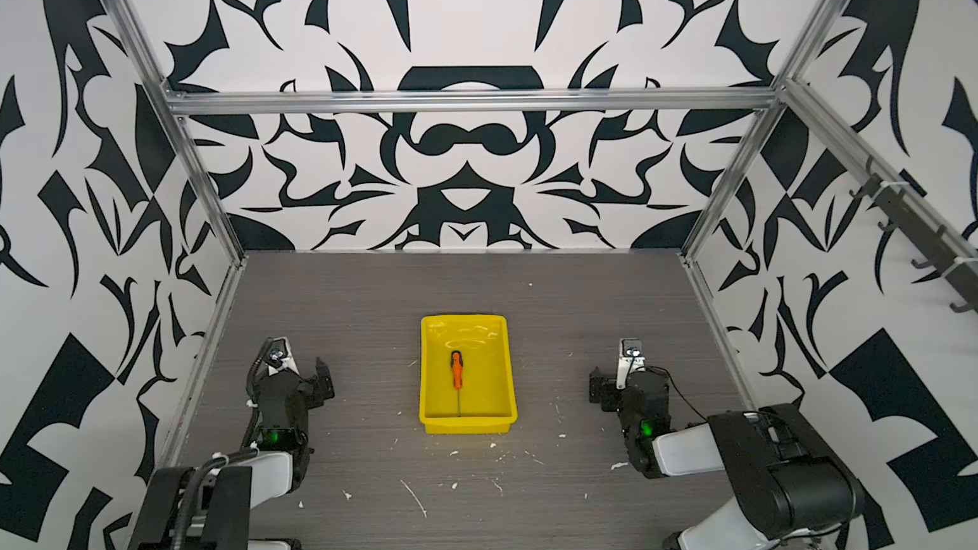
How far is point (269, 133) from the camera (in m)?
1.031
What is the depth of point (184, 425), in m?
0.979
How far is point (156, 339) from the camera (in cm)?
95.3
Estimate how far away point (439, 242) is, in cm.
126.9
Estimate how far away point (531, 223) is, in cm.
122.1
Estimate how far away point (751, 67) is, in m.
0.913
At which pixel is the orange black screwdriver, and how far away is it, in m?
(456, 359), 1.005 m
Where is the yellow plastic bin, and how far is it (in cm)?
(487, 406), 96.7 cm
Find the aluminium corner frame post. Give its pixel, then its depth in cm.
(129, 16), 82.4 cm
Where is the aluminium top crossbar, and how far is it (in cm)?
(291, 102), 95.6 cm
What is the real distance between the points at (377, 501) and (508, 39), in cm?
86.9
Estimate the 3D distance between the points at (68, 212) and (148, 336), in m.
0.287
